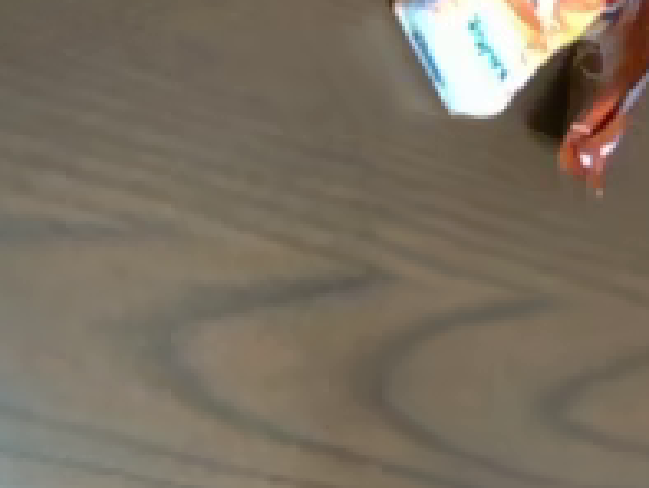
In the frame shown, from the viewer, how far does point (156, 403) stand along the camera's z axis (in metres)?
0.394

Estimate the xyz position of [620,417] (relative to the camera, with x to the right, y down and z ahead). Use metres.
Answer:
(0.137, 0.082, 0.520)

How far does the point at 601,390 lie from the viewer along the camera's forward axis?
513mm

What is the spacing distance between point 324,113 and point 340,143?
14mm

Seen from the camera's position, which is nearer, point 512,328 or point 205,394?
point 205,394

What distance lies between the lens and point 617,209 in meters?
0.509

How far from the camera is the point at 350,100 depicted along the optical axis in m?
0.430

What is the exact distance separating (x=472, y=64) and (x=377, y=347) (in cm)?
11.8

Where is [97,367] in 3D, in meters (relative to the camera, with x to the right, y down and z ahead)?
(-0.083, 0.045, 0.381)

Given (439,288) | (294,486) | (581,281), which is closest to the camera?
(294,486)

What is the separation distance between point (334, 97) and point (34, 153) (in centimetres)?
12.3

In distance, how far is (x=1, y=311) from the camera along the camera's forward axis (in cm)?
36.1

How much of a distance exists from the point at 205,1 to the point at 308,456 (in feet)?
0.596

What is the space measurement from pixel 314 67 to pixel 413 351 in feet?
0.408

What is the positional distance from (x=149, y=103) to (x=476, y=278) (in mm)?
165

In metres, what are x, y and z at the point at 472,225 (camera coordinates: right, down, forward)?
(0.061, -0.007, 0.466)

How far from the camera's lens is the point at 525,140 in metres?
0.478

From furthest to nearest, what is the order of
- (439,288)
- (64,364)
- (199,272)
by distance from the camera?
(439,288)
(199,272)
(64,364)

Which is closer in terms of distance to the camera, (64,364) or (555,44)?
(64,364)

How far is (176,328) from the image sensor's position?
39.6 centimetres

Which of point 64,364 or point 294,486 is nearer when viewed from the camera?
point 64,364

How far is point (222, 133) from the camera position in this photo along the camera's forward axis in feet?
1.316

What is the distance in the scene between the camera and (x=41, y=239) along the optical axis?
36.7 centimetres
